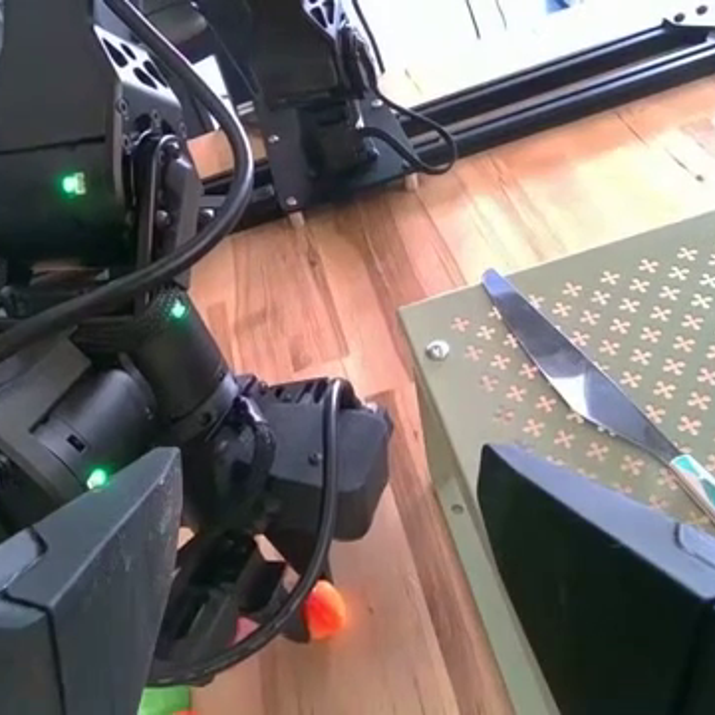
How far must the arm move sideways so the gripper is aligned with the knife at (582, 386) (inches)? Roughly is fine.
right 4 inches
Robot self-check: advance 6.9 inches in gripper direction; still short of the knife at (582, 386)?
no
